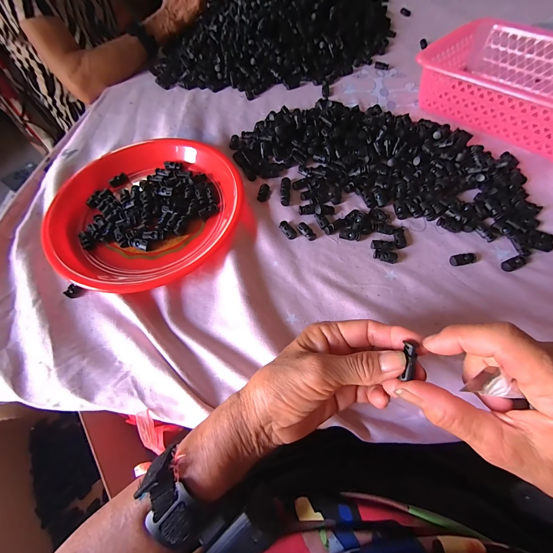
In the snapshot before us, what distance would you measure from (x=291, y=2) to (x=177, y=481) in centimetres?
73.8

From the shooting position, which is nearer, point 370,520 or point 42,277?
point 370,520

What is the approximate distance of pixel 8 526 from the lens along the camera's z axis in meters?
0.546

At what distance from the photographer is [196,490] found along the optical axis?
177 millimetres

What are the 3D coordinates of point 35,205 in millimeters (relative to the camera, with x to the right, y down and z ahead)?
(-352, -104, 378)

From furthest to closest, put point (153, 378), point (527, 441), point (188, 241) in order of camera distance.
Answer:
point (188, 241)
point (153, 378)
point (527, 441)

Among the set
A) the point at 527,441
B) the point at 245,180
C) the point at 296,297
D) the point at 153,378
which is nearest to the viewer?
the point at 527,441

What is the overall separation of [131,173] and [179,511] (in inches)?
16.52

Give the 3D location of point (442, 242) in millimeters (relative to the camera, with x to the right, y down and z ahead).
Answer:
(215, -44, 336)

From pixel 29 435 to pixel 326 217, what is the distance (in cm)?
90.6

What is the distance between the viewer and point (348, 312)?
296mm

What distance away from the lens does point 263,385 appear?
18.8 centimetres

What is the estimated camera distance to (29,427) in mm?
671

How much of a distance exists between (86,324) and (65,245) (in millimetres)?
114

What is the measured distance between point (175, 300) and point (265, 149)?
0.885 ft

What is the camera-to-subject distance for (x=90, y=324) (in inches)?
11.74

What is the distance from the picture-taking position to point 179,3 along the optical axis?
0.527 meters

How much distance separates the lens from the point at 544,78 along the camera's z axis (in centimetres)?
43.6

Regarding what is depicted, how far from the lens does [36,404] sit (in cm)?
26.6

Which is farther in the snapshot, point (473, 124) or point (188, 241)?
point (473, 124)

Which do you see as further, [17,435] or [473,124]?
[17,435]

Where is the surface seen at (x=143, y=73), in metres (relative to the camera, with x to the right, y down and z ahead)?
(-0.280, -0.426, 0.545)

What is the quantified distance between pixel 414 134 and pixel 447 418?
0.397m
